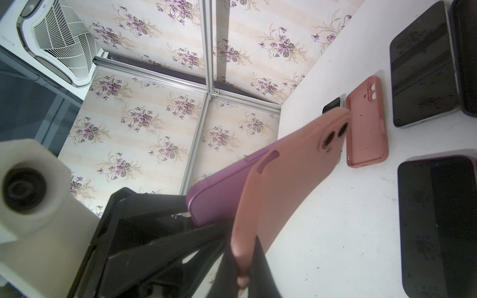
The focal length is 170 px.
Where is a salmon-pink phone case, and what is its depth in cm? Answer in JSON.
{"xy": [366, 137], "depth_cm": 29.5}
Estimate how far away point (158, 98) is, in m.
0.84
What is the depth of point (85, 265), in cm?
11.0
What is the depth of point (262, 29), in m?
0.56
